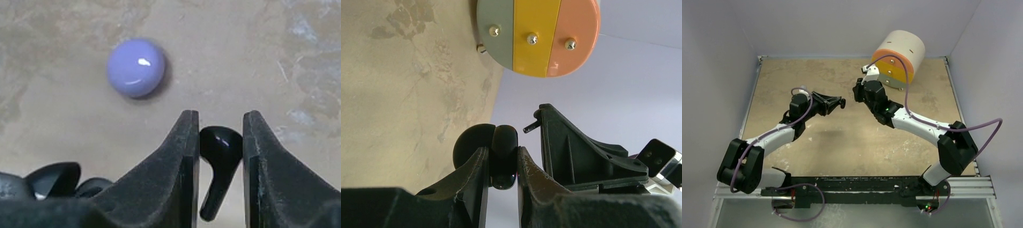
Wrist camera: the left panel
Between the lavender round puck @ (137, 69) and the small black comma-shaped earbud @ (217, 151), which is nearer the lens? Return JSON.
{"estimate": "small black comma-shaped earbud"}
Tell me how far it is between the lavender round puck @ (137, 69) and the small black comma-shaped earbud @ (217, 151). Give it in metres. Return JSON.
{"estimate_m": 0.233}
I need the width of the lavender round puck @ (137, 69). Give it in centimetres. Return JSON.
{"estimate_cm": 4.9}
